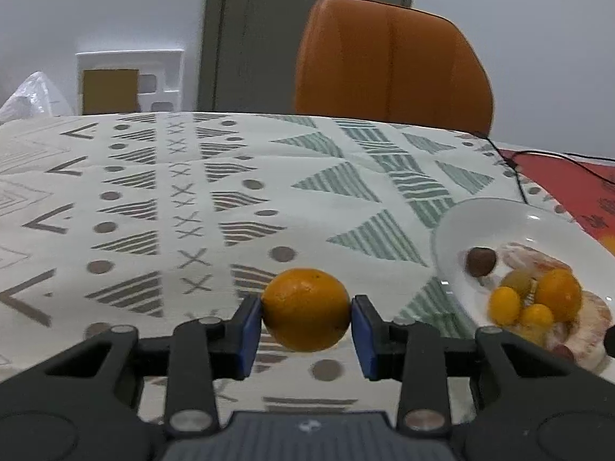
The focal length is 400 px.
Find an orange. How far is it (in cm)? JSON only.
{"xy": [306, 309], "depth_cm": 13.7}
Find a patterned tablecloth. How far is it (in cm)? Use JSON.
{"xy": [45, 195], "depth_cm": 28.5}
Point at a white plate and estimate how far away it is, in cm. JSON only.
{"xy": [516, 222], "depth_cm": 31.8}
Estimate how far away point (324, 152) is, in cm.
41.8
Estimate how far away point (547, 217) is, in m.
0.319
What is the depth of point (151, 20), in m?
1.366
